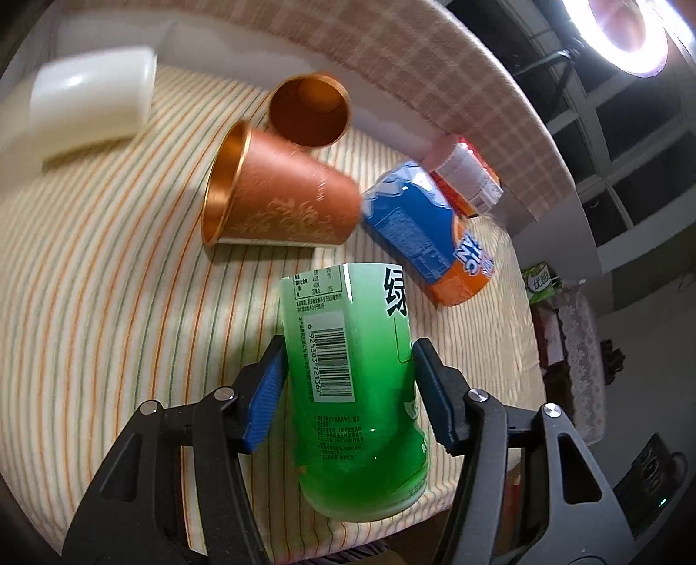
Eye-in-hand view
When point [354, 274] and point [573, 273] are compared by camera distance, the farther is point [573, 273].
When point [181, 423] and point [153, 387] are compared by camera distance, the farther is point [153, 387].
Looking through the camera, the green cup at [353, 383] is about 3.6 inches away.
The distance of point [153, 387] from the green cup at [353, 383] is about 4.0 inches.
